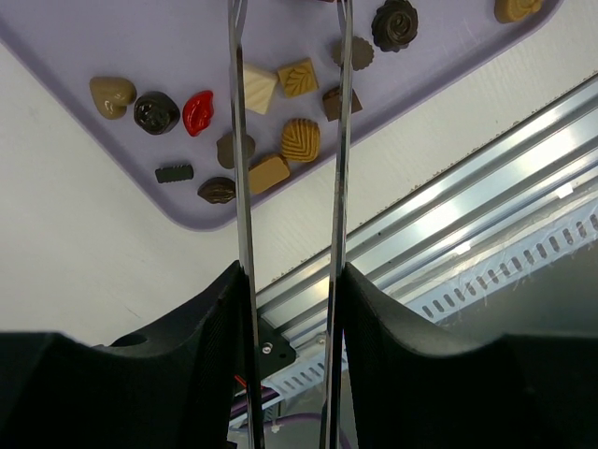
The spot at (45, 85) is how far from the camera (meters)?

0.234 meters.

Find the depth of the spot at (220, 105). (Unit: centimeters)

25.1 centimeters.

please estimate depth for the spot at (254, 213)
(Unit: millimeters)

293 millimeters.

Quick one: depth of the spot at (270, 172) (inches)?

10.1 inches.

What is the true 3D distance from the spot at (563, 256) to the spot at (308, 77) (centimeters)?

26.5 centimeters.

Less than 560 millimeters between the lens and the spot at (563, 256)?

Yes.

